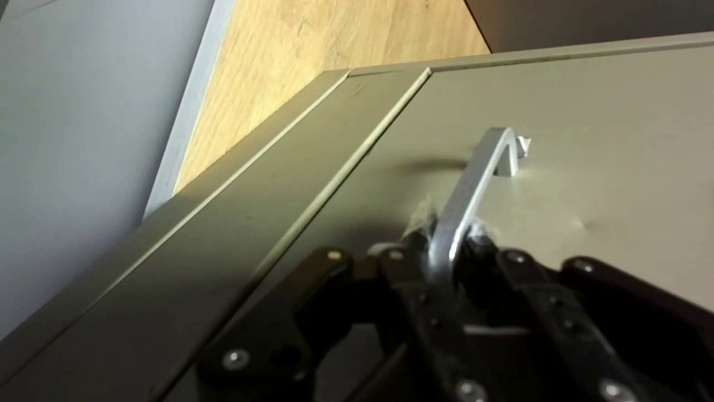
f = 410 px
Along the viewing direction, how far away is the silver handle located at (481, 171), in cm? Roughly is fine. Format: JSON
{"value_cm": 17}

depth from camera for point (150, 379)
Report lengths in cm. Roughly is fine. Format: JSON
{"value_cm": 17}

How far away does point (392, 272) sit from the point where this was shot, in cm? Roughly is fine. Format: JSON
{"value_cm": 12}

